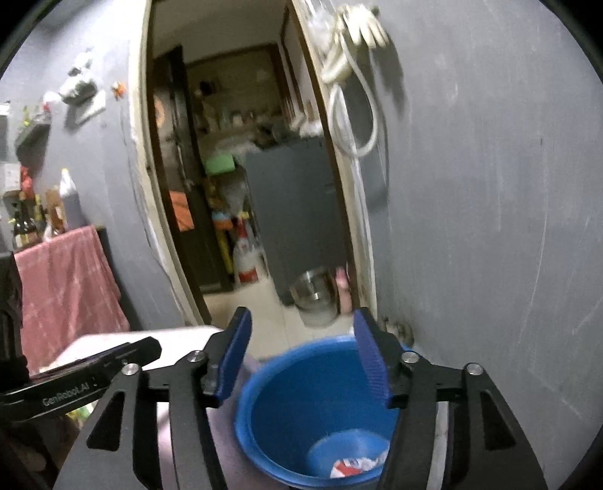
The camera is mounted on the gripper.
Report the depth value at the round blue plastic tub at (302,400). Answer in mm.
Roughly 360 mm from the viewpoint.
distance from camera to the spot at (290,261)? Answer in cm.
Looks like 118.7 cm.
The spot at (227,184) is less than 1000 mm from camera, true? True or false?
False
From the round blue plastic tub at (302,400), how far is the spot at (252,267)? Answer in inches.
About 54.6 in apart.
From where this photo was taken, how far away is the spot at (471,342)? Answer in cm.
45.7 cm.
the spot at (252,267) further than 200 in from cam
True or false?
False
